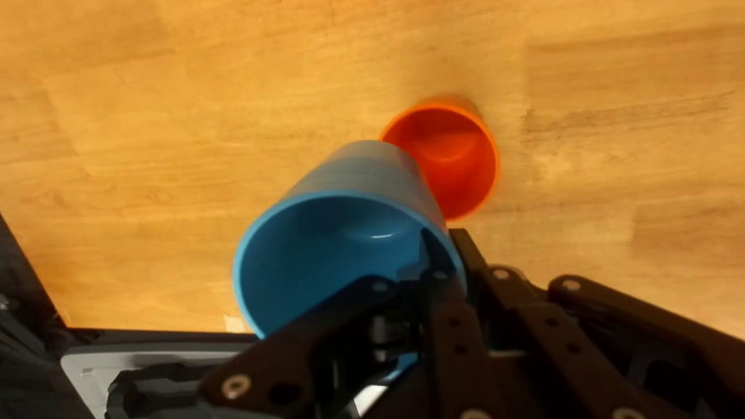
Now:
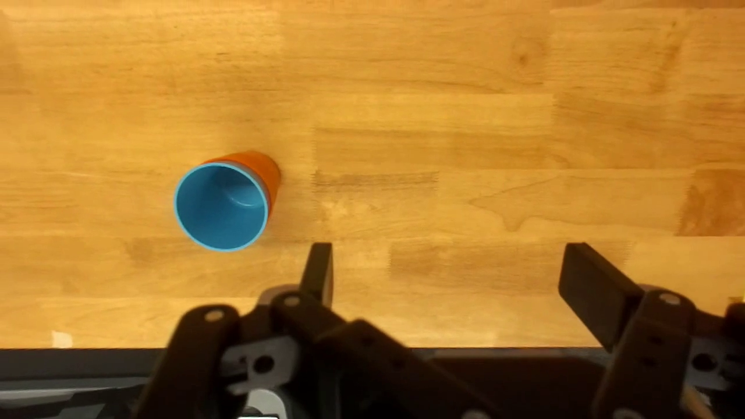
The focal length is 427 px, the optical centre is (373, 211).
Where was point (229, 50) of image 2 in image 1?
out of view
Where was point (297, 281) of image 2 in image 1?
[495, 261]
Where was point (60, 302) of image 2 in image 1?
[228, 285]
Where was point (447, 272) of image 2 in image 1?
[729, 244]
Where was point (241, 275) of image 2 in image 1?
hidden
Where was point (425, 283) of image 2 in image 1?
[687, 260]
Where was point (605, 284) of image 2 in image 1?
on the gripper
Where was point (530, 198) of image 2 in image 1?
out of view
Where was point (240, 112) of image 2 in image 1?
[420, 39]
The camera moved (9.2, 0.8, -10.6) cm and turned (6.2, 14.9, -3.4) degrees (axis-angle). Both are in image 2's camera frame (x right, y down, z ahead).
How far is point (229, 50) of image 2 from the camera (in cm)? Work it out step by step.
Match in image 1: out of view, so can't triangulate
Depth ≈ 41.1 cm
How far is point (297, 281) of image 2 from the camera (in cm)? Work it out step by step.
Match in image 1: (495, 261)
Lens distortion: small
Corrected for the turn = (495, 261) rotated by (-6.2, -14.9, 3.4) degrees = (377, 310)
Disparity in x = 377 − 297 = 80 px
Pixels from centre = 377 − 373 = 4 px
Depth = (focal length × move right − pixels from centre × move ahead) ÷ disparity = (427 × 9.2 − 4 × (-10.6)) ÷ 80 = (3928.4 − (-42.4)) ÷ 80 = 3970.8 ÷ 80 = 49.6 cm
